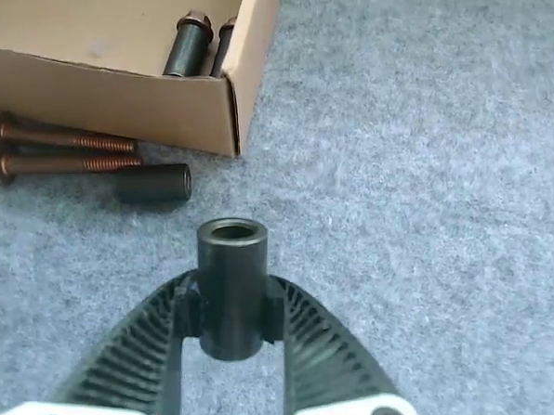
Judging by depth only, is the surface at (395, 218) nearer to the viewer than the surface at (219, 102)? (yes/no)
no
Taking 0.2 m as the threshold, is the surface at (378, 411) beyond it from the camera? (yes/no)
no
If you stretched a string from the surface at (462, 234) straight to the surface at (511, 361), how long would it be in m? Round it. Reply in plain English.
The real-world distance between the surface at (462, 234) and the surface at (511, 361) is approximately 0.06 m.
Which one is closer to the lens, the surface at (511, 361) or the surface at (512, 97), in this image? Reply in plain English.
In the depth comparison of the surface at (511, 361) and the surface at (512, 97), the closer one is the surface at (511, 361).
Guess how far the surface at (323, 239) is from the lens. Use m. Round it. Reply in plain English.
The surface at (323, 239) has a depth from the camera of 0.21 m.
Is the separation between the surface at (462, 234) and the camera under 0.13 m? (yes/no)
no
